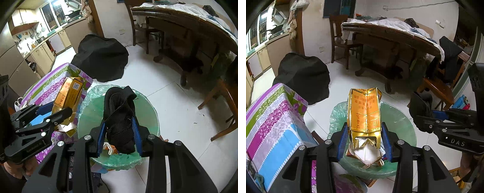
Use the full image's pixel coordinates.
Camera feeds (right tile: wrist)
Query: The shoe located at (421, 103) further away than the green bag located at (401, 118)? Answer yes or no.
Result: No.
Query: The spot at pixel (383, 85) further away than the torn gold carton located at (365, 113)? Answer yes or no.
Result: Yes.
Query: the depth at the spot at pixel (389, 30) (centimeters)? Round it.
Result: The distance from the camera to the spot at pixel (389, 30) is 43 centimeters.
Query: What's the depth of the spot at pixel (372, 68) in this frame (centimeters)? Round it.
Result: The spot at pixel (372, 68) is at a depth of 111 centimeters.
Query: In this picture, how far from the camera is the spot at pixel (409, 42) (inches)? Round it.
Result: The distance from the camera to the spot at pixel (409, 42) is 16 inches.
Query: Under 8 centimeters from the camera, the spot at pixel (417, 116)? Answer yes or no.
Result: No.
